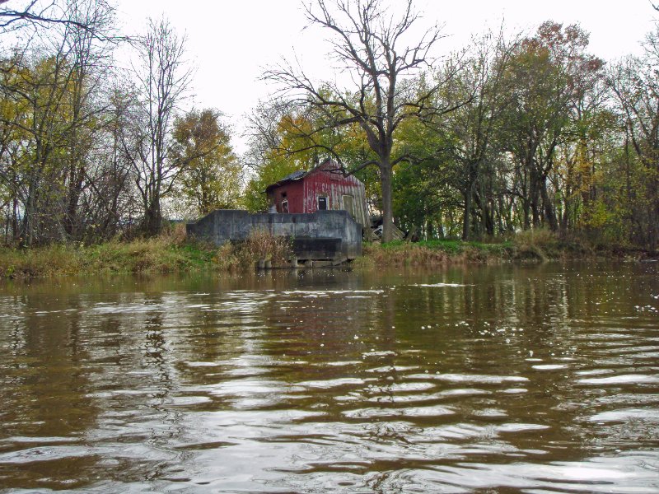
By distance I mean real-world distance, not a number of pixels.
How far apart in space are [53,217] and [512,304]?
46.4ft

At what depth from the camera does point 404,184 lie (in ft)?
149

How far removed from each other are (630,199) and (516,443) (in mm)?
36116

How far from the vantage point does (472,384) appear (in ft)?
11.8

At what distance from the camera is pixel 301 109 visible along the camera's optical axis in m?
38.2

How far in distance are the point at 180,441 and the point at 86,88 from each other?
29838mm

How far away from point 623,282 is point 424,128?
93.7ft

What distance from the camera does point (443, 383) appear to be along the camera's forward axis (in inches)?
143

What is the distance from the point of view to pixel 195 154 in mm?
38438

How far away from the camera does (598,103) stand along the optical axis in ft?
122

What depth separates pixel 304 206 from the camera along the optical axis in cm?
3988

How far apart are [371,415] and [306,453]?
0.60 metres

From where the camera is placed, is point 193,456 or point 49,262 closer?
point 193,456

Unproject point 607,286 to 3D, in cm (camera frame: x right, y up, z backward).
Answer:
(552, -79, -1110)

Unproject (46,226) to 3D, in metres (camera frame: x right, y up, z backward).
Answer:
(-9.90, 0.73, -19.56)

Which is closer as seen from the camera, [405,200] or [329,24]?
[329,24]

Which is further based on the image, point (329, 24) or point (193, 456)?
point (329, 24)

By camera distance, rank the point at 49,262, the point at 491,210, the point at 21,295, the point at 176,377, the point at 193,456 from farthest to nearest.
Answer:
the point at 491,210
the point at 49,262
the point at 21,295
the point at 176,377
the point at 193,456

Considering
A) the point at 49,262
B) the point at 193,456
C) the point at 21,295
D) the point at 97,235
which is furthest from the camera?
the point at 97,235

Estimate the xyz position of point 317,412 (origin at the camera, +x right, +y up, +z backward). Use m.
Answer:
(-0.07, -0.91, -3.05)

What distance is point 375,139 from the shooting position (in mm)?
33906

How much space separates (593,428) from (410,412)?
89 centimetres

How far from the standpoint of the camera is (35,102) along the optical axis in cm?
1160
